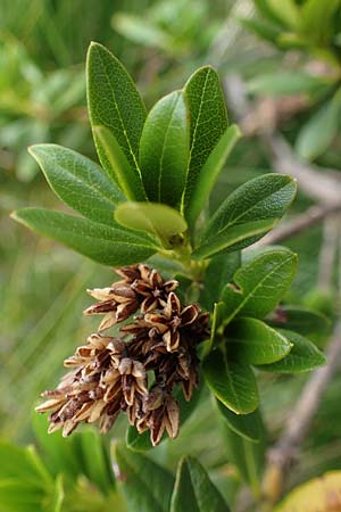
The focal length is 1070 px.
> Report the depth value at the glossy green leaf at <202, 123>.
About 200 millimeters.
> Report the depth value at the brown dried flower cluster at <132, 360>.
About 196 millimeters.
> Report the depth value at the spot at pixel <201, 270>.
About 223 millimeters.
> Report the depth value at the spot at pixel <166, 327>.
About 198 millimeters.
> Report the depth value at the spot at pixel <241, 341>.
About 215 millimeters.
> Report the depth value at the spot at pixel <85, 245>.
About 198 millimeters.
